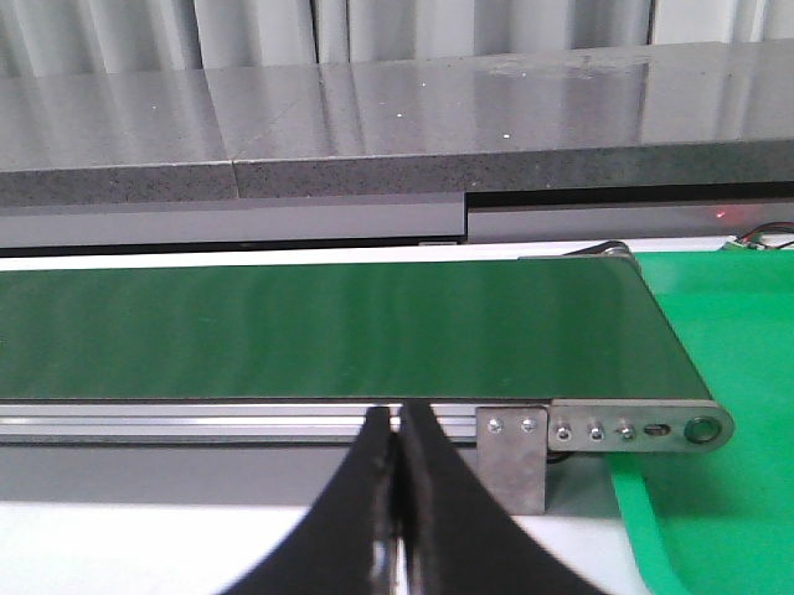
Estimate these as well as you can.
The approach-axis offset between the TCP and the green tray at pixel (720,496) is 0.16 m.
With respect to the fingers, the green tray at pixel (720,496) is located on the right.
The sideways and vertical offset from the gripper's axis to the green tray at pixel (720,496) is 0.16 m right and 0.14 m down.
